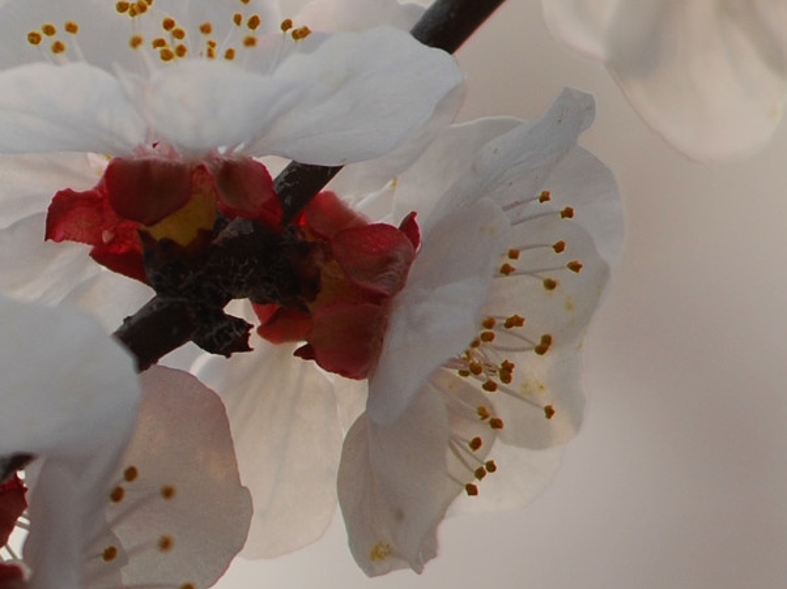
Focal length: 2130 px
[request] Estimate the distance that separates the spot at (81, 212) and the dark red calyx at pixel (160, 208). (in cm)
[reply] 0.7 cm
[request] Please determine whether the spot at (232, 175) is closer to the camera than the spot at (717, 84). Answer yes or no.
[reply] yes
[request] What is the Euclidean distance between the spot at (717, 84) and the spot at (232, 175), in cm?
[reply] 4.4 cm
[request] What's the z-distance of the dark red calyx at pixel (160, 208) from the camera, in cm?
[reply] 9.8 cm
